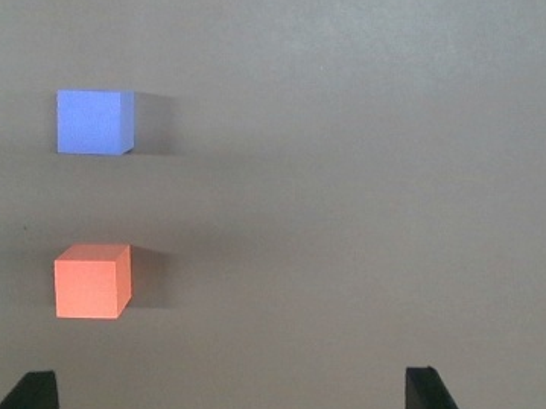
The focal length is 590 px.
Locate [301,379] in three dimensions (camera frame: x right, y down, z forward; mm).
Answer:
(33, 197, 679)

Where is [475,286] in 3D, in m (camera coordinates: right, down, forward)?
(0.221, 0.089, 0.650)

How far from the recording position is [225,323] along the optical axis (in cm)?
66.5

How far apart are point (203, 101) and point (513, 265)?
0.378 m

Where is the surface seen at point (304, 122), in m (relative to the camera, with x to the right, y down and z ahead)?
(0.033, -0.086, 0.611)

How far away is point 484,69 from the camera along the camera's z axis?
0.595 meters

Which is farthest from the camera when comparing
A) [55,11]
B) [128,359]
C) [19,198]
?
[128,359]

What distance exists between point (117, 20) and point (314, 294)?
35.8 centimetres

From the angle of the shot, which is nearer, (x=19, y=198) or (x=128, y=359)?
(x=19, y=198)

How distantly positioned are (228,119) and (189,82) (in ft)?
0.182

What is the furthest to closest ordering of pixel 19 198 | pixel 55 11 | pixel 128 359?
pixel 128 359
pixel 19 198
pixel 55 11

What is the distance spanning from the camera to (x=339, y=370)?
0.676m

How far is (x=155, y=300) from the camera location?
2.167ft

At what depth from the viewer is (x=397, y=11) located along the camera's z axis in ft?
1.914

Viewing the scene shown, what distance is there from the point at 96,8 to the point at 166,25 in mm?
74

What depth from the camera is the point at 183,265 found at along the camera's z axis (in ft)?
2.134

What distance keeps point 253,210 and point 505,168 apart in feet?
0.889

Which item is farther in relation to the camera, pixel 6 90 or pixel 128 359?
pixel 128 359

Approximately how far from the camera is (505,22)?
584 millimetres

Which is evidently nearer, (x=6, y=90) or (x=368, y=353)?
(x=6, y=90)

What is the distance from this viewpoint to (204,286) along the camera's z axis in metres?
0.656

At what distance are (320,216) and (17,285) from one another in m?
0.344

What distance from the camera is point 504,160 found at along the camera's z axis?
617 mm
